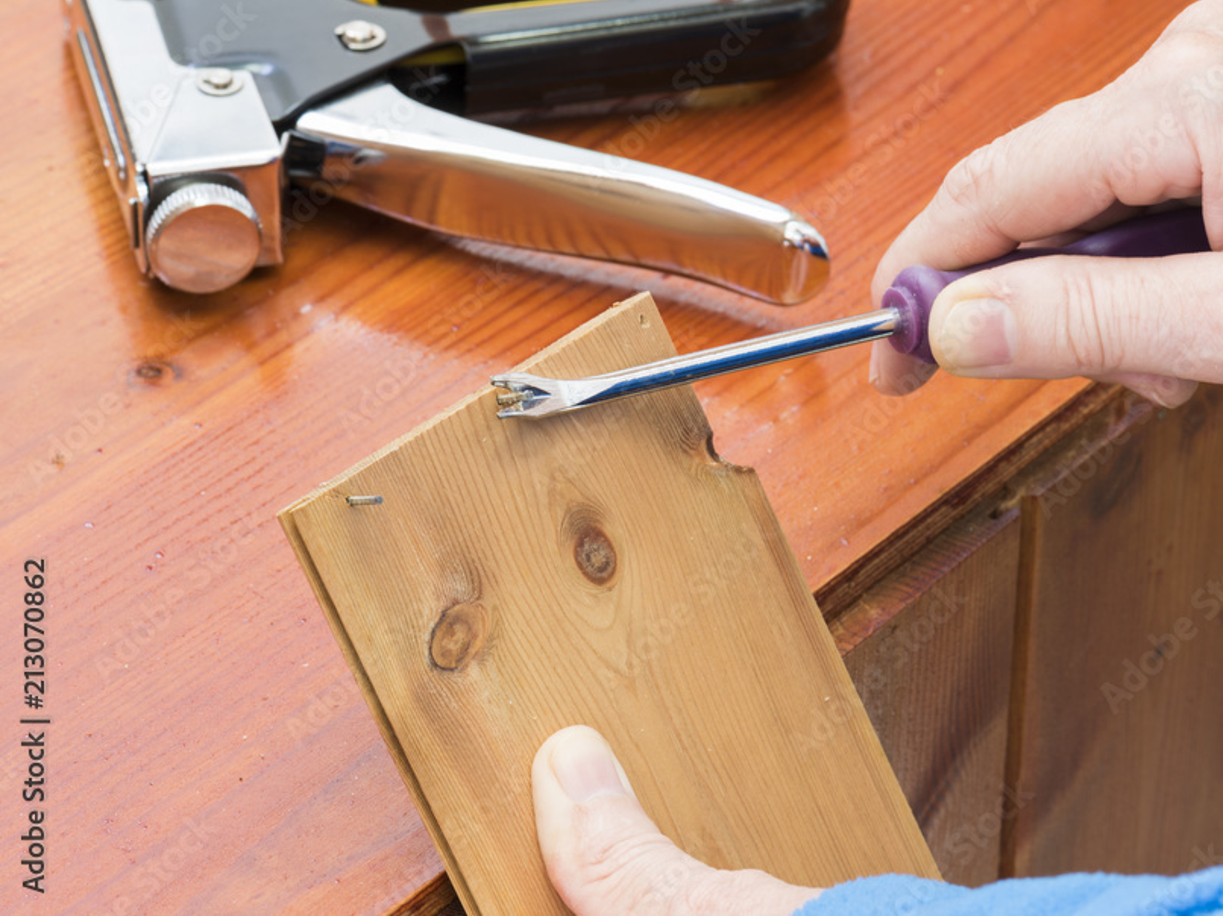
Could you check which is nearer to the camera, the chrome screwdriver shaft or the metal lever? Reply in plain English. The chrome screwdriver shaft and the metal lever differ in depth, and the closer of them is the chrome screwdriver shaft.
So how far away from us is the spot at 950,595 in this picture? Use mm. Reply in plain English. From the look of it, the spot at 950,595 is 559 millimeters from the camera.
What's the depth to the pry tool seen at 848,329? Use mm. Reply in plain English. The depth of the pry tool seen at 848,329 is 514 millimeters.
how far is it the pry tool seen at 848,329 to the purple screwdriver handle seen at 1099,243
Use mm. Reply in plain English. distance from the pry tool seen at 848,329 to the purple screwdriver handle seen at 1099,243 is roughly 66 millimeters
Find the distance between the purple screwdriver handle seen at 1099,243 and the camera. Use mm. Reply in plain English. The range from the camera to the purple screwdriver handle seen at 1099,243 is 531 millimeters.
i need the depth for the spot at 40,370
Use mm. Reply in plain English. In this image, the depth of the spot at 40,370 is roughly 555 millimeters.
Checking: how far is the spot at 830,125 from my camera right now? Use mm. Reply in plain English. Looking through the camera, the spot at 830,125 is about 646 millimeters away.
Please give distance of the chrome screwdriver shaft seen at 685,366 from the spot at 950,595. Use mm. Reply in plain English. The chrome screwdriver shaft seen at 685,366 and the spot at 950,595 are 107 millimeters apart.
